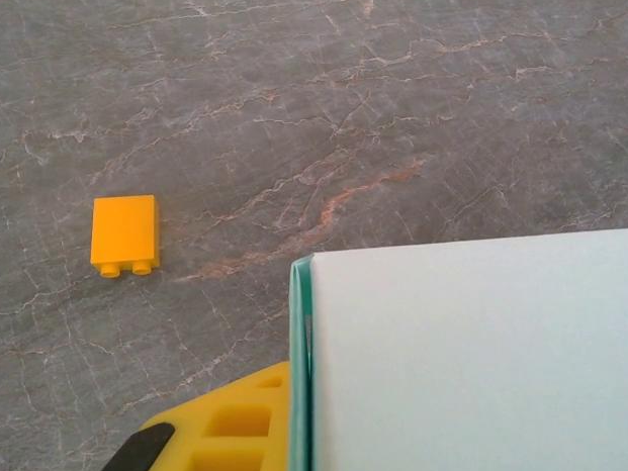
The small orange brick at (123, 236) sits 21.1 centimetres from the camera.
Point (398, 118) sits 29.2 centimetres from the camera.
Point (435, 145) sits 28.7 centimetres from the camera.
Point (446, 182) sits 27.6 centimetres from the camera.
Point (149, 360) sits 20.4 centimetres from the camera.
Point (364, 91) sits 29.7 centimetres from the camera.
